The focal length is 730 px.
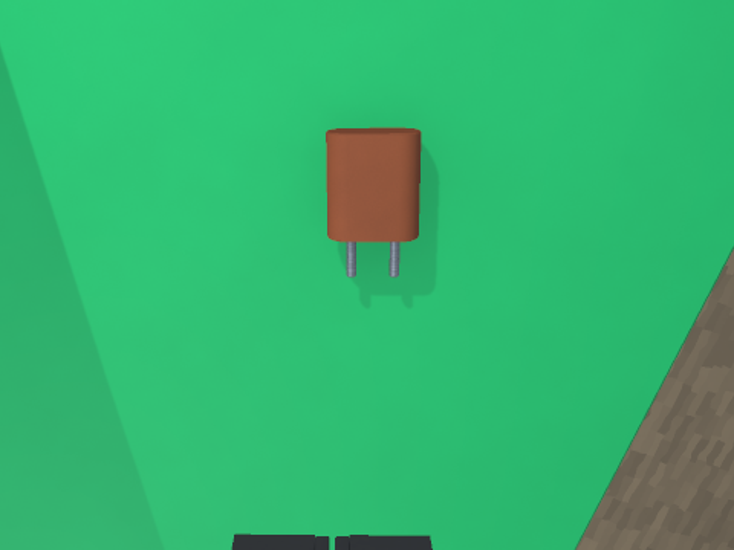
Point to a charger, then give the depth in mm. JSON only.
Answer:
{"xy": [373, 188], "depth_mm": 303}

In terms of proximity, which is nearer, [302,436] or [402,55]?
[402,55]

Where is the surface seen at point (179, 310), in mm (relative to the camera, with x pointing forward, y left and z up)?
(341, 88, -17)

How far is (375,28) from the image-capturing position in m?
0.302

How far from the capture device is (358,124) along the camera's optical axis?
0.314 m

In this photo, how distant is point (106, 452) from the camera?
365 mm

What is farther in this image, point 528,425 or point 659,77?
point 528,425

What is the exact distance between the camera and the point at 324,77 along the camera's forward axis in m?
0.308

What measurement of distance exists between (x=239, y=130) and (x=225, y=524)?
0.203 meters

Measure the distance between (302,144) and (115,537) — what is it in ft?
0.754

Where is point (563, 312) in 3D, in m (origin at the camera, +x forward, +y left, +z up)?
(0.342, -0.091, -0.017)

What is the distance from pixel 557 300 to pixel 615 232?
3.9 centimetres

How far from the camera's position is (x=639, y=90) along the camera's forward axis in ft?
1.020

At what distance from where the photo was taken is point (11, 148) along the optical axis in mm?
317

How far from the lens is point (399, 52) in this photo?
1.002ft

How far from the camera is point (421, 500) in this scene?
1.225ft

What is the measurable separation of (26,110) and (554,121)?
0.227 m
